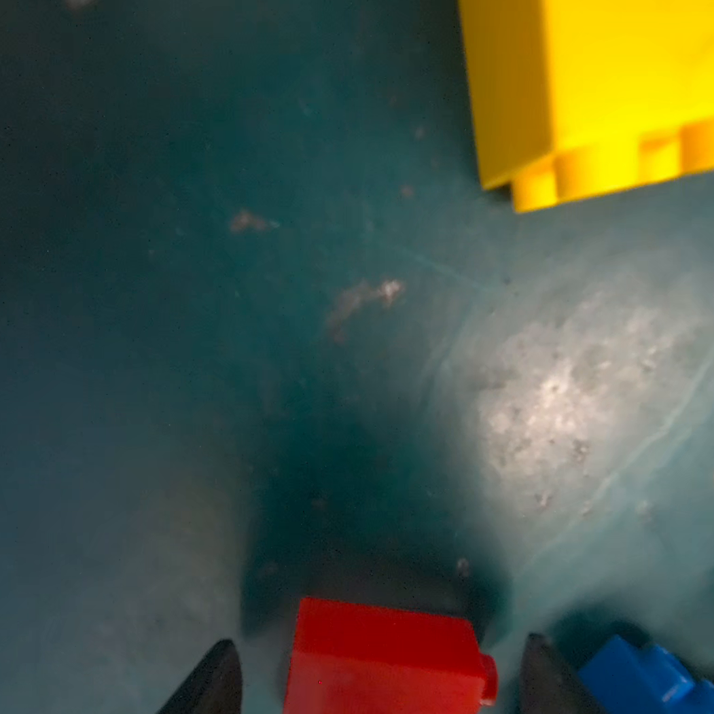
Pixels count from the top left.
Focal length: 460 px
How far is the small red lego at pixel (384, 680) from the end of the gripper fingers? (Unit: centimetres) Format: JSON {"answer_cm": 0.8}
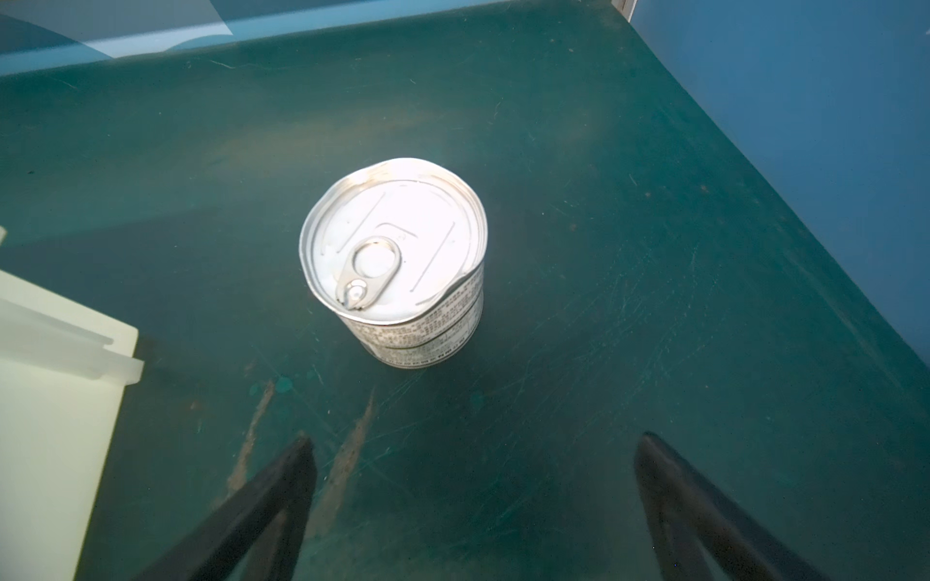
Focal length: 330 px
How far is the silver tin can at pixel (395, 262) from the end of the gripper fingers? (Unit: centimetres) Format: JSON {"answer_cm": 7.3}
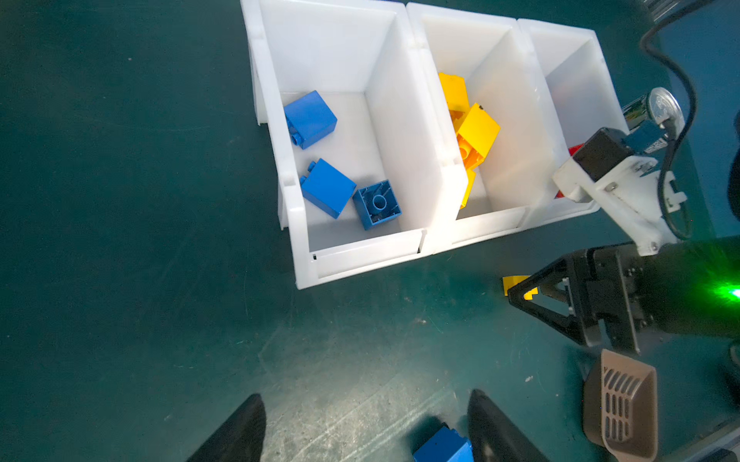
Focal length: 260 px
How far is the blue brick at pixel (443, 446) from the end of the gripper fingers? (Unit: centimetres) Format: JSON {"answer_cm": 17.1}
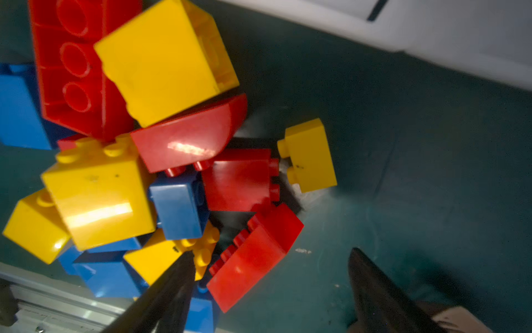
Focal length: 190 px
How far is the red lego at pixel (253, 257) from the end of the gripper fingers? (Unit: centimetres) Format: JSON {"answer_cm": 1.2}
